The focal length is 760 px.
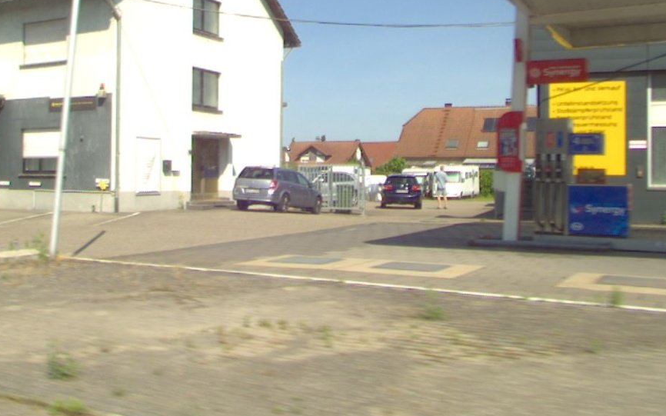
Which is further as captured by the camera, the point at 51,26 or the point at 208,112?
the point at 208,112

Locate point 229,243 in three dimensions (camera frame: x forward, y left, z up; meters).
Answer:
(13.92, 1.94, -0.63)

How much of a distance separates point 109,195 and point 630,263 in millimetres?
14820

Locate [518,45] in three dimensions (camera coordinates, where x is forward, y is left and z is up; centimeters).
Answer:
(1391, -329, 281)

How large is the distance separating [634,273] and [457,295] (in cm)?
414

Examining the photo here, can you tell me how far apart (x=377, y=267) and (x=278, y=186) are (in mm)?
14162

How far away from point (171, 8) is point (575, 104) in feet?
41.0

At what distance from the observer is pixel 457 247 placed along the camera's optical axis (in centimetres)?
1387

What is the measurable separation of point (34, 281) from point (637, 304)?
6.13 meters

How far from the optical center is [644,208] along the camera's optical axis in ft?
68.6

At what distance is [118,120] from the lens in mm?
21520

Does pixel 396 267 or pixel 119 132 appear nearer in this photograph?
pixel 396 267

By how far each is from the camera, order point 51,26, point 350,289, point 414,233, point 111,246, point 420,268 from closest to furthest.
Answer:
point 350,289 < point 420,268 < point 111,246 < point 414,233 < point 51,26

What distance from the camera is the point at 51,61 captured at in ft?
74.1

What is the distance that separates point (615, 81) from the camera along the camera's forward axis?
68.9 feet

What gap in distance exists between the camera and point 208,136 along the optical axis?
25.9 m

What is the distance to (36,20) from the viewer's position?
22798 mm

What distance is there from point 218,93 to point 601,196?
16225 mm

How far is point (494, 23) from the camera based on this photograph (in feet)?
65.7

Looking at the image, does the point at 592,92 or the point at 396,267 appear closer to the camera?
the point at 396,267

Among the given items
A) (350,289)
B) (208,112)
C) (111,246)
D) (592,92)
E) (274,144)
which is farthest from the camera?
(274,144)

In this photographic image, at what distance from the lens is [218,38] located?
26.2 m

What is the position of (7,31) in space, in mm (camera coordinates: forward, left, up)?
(23421, 10695, 5533)
